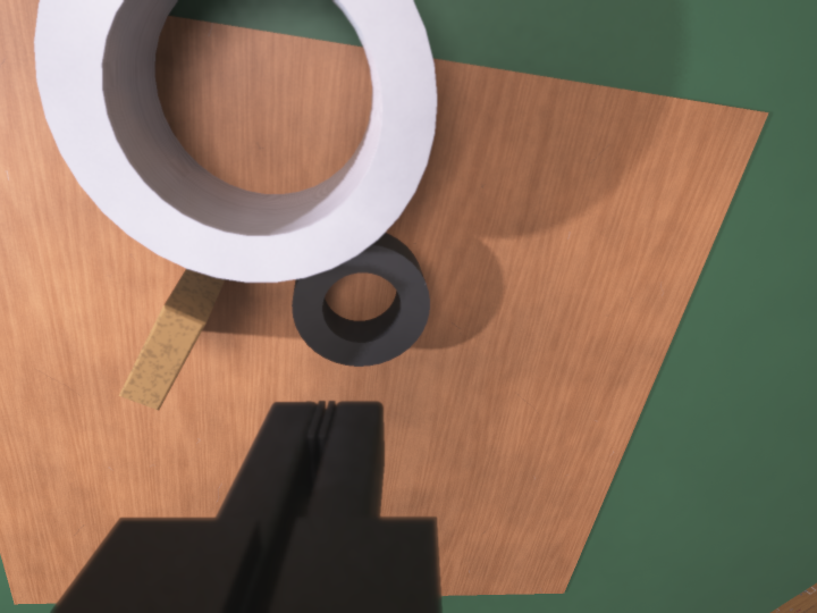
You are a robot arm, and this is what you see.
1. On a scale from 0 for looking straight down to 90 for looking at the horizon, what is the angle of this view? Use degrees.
28 deg
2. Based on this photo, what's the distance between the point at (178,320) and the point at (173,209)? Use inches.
1.4 inches
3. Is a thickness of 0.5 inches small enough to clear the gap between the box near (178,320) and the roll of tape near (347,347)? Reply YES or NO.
YES
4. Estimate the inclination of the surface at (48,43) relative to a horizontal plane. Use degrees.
0 deg
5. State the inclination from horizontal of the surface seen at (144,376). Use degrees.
0 deg
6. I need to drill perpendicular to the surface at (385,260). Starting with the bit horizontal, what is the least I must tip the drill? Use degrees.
90 deg
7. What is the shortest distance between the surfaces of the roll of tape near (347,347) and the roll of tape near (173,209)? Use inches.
0.2 inches
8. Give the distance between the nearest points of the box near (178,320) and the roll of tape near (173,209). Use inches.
0.4 inches
